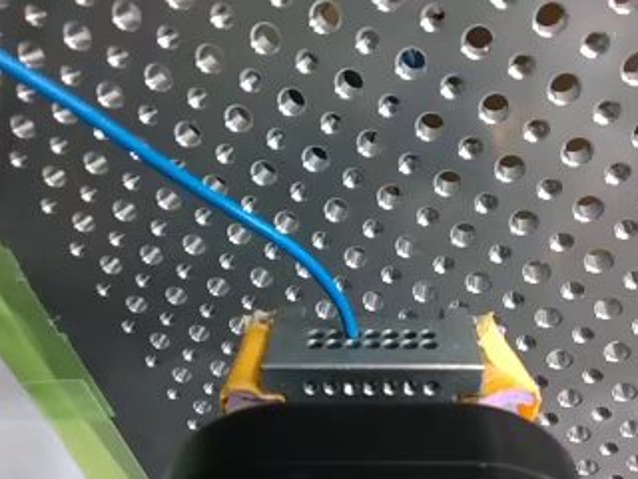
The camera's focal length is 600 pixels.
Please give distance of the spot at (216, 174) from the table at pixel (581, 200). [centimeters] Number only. 12
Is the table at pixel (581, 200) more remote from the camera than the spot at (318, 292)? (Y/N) N
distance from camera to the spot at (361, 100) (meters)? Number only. 0.19
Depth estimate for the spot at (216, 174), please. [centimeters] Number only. 22
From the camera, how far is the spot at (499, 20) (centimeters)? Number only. 17
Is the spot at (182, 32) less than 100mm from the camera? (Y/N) N
